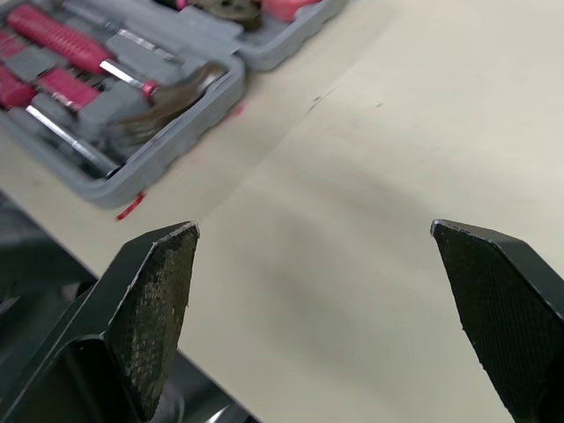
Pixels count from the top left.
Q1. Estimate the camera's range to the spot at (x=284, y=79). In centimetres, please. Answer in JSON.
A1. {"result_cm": 22.4}

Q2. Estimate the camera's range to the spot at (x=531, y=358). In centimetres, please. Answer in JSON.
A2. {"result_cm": 6.1}

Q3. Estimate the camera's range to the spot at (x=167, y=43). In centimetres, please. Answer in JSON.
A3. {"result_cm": 23.0}

